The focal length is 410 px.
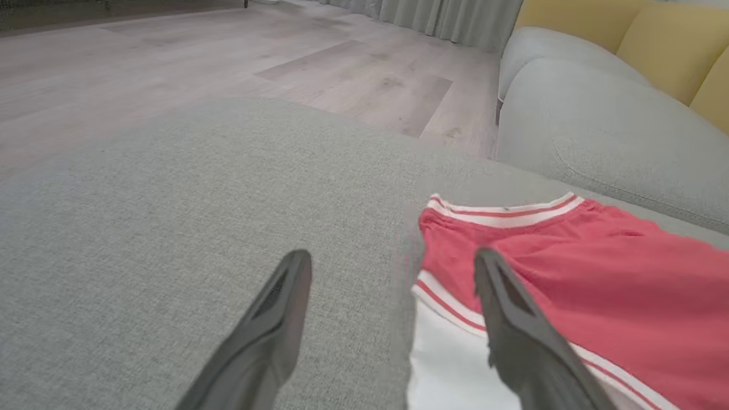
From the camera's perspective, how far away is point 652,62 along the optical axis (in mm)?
1808

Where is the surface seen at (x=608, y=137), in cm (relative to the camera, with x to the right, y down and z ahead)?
(42.0, -11.8, 68.0)

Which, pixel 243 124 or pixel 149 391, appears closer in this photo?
pixel 149 391

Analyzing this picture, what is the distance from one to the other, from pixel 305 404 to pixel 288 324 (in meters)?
0.112

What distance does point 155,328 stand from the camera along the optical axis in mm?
197

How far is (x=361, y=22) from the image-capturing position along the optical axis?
11.171ft

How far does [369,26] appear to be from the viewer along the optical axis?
329.4cm

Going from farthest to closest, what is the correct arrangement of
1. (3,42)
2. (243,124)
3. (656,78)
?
1. (656,78)
2. (3,42)
3. (243,124)

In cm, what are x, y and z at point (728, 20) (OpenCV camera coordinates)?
(130.9, -67.0, 137.7)

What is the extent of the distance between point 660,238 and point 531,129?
0.612 m

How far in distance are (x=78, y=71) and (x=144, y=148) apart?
4.407 feet

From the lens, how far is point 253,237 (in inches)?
10.15

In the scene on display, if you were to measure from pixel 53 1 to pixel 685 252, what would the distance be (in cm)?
253.9

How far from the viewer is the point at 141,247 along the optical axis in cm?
23.9

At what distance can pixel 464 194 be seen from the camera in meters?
0.349

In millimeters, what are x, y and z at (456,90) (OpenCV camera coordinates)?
(492, -613, 2191)

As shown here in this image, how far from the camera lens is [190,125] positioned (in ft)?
1.301

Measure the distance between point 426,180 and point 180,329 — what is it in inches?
9.12

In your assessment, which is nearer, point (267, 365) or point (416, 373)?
point (267, 365)

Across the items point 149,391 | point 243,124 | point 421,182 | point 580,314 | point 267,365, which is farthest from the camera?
point 243,124

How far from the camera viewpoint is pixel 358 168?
35.8 cm

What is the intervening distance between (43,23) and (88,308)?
6.810ft

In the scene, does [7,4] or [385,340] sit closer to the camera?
[385,340]
